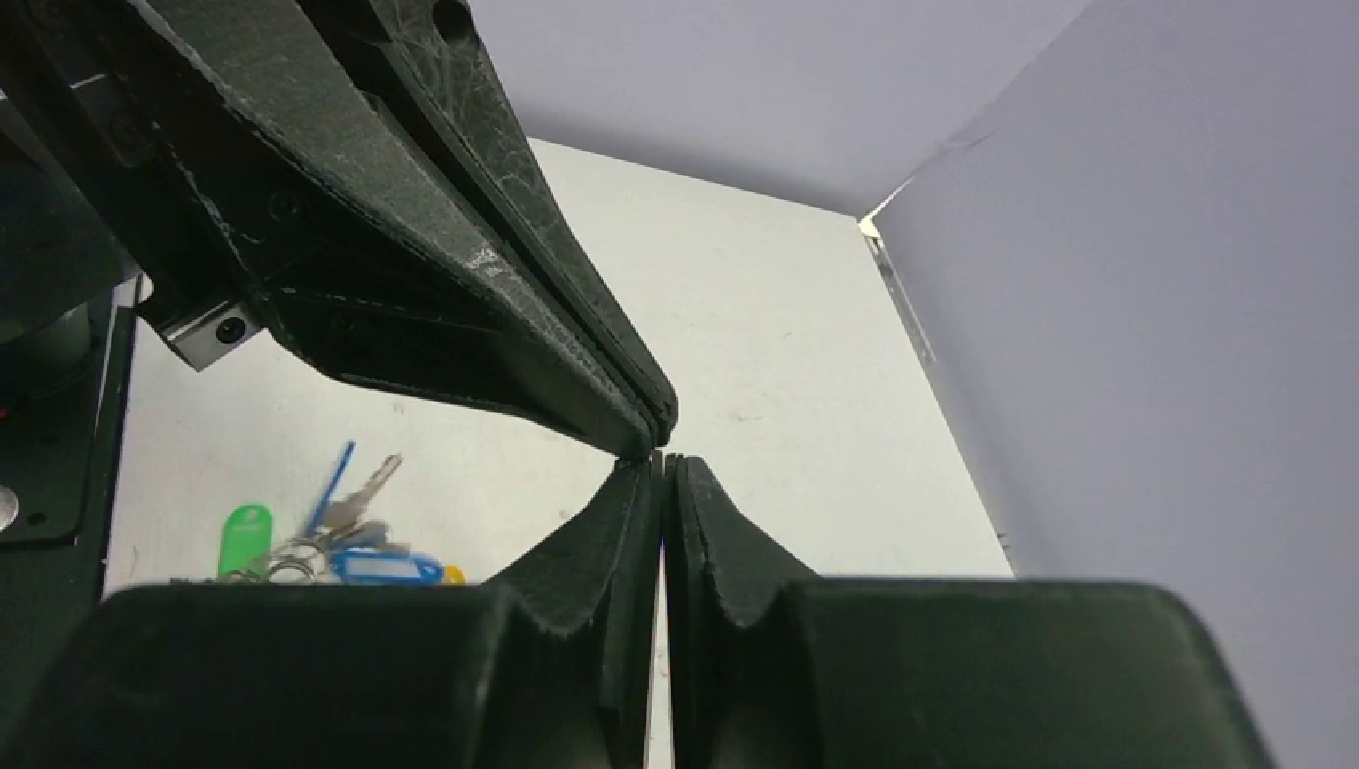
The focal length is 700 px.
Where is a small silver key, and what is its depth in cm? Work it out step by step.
Location: (346, 511)
Opposite edges: (327, 527), (395, 470)
Size in pixels = sqrt((395 - 327)**2 + (527 - 470)**2) = 89 px
Real size ~ 4.8 cm
Distance from the camera = focal length * real size / size in pixels = 700 * 4.8 / 89 = 37.8 cm
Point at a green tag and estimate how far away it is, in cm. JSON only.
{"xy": [247, 529], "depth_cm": 36.1}
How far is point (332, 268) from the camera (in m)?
0.131
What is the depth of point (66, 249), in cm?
26.6
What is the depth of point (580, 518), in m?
0.103
